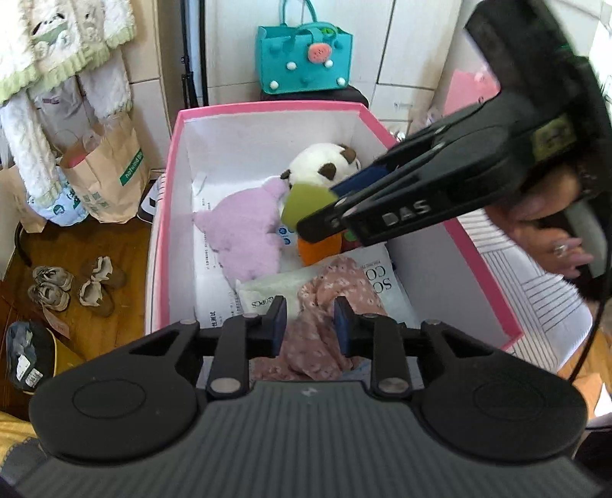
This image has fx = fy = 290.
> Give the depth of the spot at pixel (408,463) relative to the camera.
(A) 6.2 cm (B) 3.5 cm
(B)
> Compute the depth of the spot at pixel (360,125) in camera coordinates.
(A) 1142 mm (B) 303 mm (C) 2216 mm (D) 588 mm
(B)
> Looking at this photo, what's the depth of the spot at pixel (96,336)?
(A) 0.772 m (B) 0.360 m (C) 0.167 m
(A)
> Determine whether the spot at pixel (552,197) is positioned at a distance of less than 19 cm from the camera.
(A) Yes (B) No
(A)
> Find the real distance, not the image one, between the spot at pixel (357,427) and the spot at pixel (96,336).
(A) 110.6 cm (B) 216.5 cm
(A)
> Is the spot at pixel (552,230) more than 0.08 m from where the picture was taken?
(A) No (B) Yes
(B)
